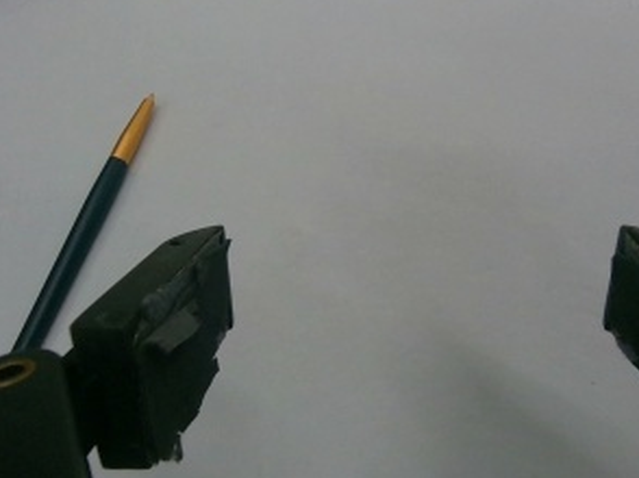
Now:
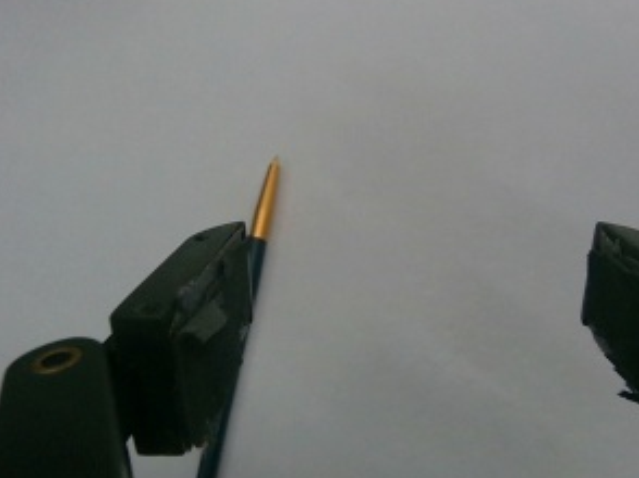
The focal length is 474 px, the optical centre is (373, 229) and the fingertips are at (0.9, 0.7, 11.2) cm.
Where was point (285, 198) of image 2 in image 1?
[157, 129]
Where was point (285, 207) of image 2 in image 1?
[155, 137]
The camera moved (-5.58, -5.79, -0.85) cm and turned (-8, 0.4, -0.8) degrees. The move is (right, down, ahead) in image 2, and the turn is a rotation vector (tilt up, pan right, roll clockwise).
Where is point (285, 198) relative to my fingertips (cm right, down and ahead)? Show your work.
In image 1: (157, 129)
Lens distortion: small
With the camera's turn undone = (157, 129) rotated by (8, -0.4, 0.8) degrees = (146, 54)
Parallax in y = 54 − 198 = -144 px
Pixels from centre = 54 − 229 = -175 px
Depth = (focal length × move down − pixels from centre × move ahead) ÷ parallax = (474 × (-5.79) − (-175) × (-0.85)) ÷ (-144) = (-2744.46 − 148.75) ÷ (-144) = -2893.21 ÷ (-144) = 20.1 cm
Right of the camera = (x − centre x) × depth ÷ focal length = (285 − 373) × 20.1 ÷ 474 = -3.7 cm
Down from the camera = (y − centre y) × depth ÷ focal length = (198 − 229) × 20.1 ÷ 474 = -1.3 cm
From the fingertips = (right, down, depth) − fingertips = (-3.7, -1.3, 20.1) − (0.9, 0.7, 11.2) = (-4.6, -2.0, 8.9) cm
Between the fingers? no
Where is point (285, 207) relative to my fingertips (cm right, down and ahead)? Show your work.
In image 1: (155, 137)
Lens distortion: small
With the camera's turn undone = (155, 137) rotated by (8, -0.4, 0.8) degrees = (144, 62)
Parallax in y = 62 − 207 = -145 px
Pixels from centre = 62 − 229 = -167 px
Depth = (focal length × move down − pixels from centre × move ahead) ÷ parallax = (474 × (-5.79) − (-167) × (-0.85)) ÷ (-145) = (-2744.46 − 141.95) ÷ (-145) = -2886.41 ÷ (-145) = 19.9 cm
Right of the camera = (x − centre x) × depth ÷ focal length = (285 − 373) × 19.9 ÷ 474 = -3.7 cm
Down from the camera = (y − centre y) × depth ÷ focal length = (207 − 229) × 19.9 ÷ 474 = -0.9 cm
From the fingertips = (right, down, depth) − fingertips = (-3.7, -0.9, 19.9) − (0.9, 0.7, 11.2) = (-4.6, -1.6, 8.7) cm
Between the fingers? no
